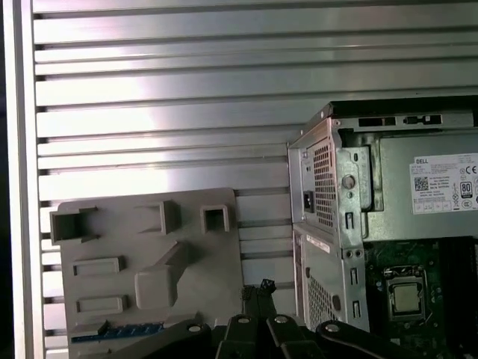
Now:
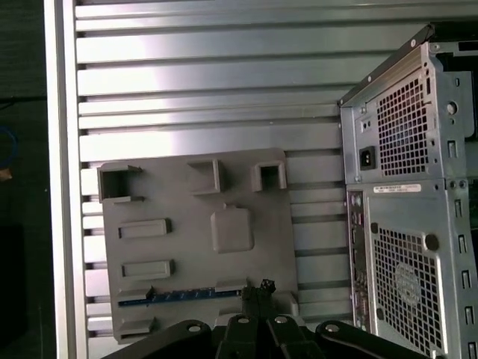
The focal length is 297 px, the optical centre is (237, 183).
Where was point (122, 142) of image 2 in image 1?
[79, 182]
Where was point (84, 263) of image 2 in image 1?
[43, 298]
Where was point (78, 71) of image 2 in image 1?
[37, 113]
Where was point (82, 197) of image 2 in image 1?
[41, 234]
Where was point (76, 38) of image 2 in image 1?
[36, 82]
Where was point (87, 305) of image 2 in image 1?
[45, 338]
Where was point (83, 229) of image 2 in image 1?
[42, 265]
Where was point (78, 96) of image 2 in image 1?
[38, 138]
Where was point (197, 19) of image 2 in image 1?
[152, 63]
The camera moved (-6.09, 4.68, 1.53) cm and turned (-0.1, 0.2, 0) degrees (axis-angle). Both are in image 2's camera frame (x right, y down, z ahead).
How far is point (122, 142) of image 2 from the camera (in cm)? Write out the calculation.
Match in image 1: (79, 182)
Lens distortion: small
Corrected for the turn = (79, 182) rotated by (0.1, -0.2, 0) degrees = (78, 181)
Parallax in x = 78 − 122 = -44 px
Pixels from centre = 78 − 237 = -159 px
Depth = (focal length × move right − pixels from centre × move ahead) ÷ parallax = (297 × (-6.09) − (-159) × 1.53) ÷ (-44) = (-1808.73 − (-243.27)) ÷ (-44) = -1565.46 ÷ (-44) = 35.6 cm
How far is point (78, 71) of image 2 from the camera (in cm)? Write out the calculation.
Match in image 1: (37, 113)
Lens distortion: small
Corrected for the turn = (37, 113) rotated by (0.1, -0.2, 0) degrees = (35, 112)
Parallax in x = 35 − 78 = -43 px
Pixels from centre = 35 − 237 = -202 px
Depth = (focal length × move right − pixels from centre × move ahead) ÷ parallax = (297 × (-6.09) − (-202) × 1.53) ÷ (-43) = (-1808.73 − (-309.06)) ÷ (-43) = -1499.67 ÷ (-43) = 34.9 cm
